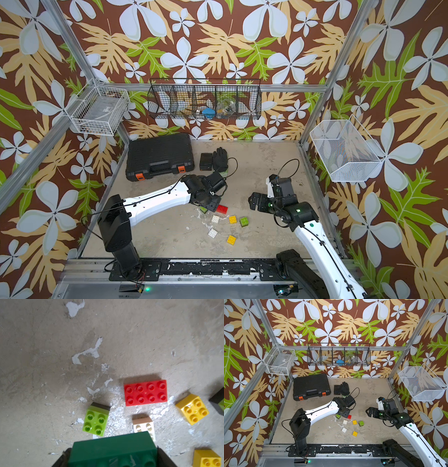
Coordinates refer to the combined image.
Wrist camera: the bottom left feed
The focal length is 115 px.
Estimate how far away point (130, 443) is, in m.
0.086
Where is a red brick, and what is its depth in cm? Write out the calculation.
Position in the image: (145, 392)
Opposite edges: (124, 395), (167, 390)
Size in pixels = sqrt((167 - 124)**2 + (395 - 390)**2) = 43 px
Real size ~ 6.3 cm
Distance from the camera = focal length * real size / size in pixels = 115 * 6.3 / 43 = 16.8 cm
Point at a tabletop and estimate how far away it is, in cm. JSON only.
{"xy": [23, 360], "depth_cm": 19.3}
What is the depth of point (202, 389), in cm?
18.9
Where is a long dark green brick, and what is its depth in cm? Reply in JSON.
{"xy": [112, 466], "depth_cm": 7.9}
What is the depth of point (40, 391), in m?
0.200
